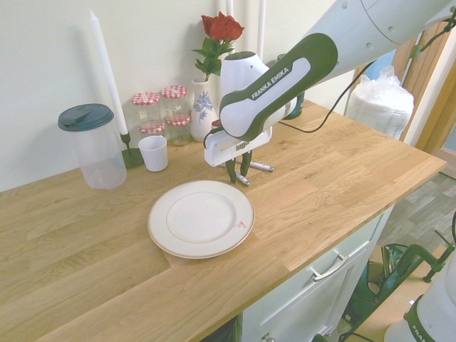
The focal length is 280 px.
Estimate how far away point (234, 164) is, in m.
0.751
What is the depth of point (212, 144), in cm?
65.8
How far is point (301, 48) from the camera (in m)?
0.396
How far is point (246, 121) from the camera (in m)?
0.500
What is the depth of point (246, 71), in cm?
57.2
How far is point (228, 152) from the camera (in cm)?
70.1
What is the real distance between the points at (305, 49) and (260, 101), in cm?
10.8
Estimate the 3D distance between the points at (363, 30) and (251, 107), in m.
0.195
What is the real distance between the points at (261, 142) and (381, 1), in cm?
45.2
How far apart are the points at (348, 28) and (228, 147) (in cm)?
38.3
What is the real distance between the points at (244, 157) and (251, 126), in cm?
27.9
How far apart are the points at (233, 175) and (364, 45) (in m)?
0.470
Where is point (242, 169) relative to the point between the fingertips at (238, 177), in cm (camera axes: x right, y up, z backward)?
1.3, 2.1, -0.3
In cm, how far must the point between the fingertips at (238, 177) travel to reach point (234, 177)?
3.4
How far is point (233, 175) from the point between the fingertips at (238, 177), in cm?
3.9
